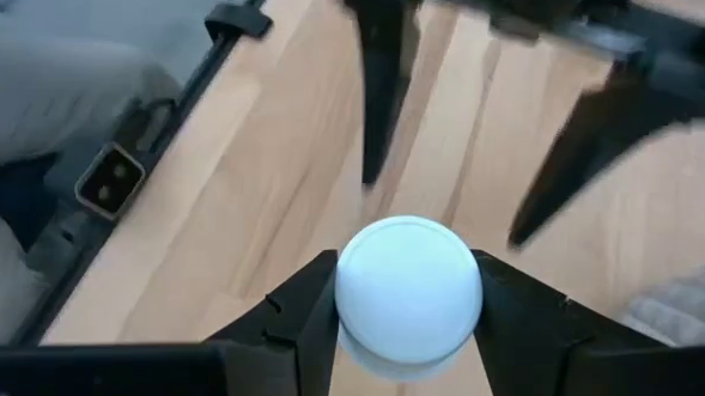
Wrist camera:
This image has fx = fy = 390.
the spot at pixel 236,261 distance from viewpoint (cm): 27.5
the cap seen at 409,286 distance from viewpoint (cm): 9.2
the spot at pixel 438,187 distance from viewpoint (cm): 29.6
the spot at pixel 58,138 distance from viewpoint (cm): 67.4
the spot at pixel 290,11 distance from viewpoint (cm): 37.5
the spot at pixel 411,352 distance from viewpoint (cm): 8.8
